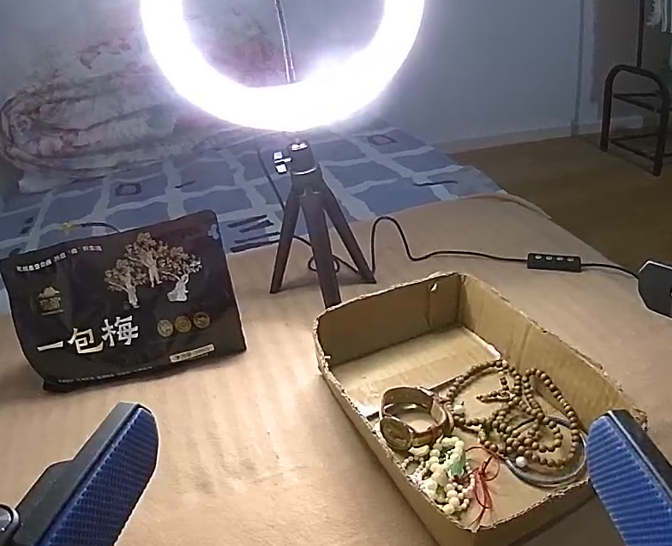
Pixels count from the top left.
The point at (576, 366) is at a depth of 39.6 cm.
The scene depth at the point at (569, 65) is 203.1 cm.
The point at (621, 436) has a depth from the camera of 9.4 cm.
From the camera, the point at (466, 205) is more distant than the point at (651, 411) by 41.2 cm.
The Euclidean distance from the point at (153, 529) to the point at (651, 411) measures 43.1 cm.
The distance from the camera to the point at (153, 529) is 35.6 cm.
The segment joining the point at (569, 65) and the point at (451, 406) has a length of 210.5 cm.
